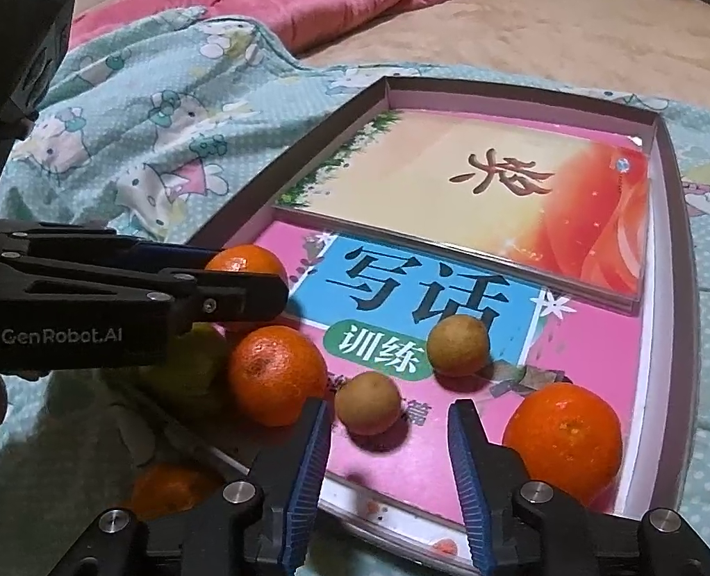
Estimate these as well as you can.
[INFO] the small brown fruit at (368, 403) farther than pixel (296, 439) by: 4 cm
[INFO] pixel (308, 171) farther than pixel (438, 432) by: 13 cm
[INFO] pixel (611, 35) farther than pixel (338, 218) by: 26 cm
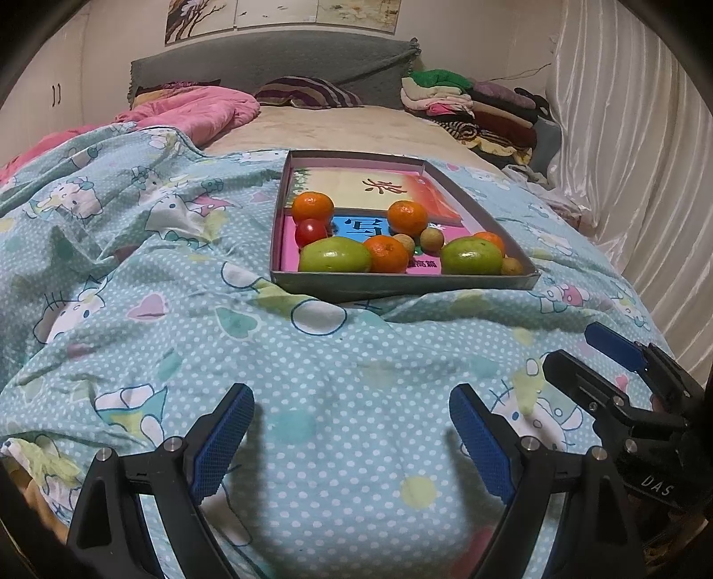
[INFO] pixel (298, 375) farther than pixel (203, 390) by: 2 cm
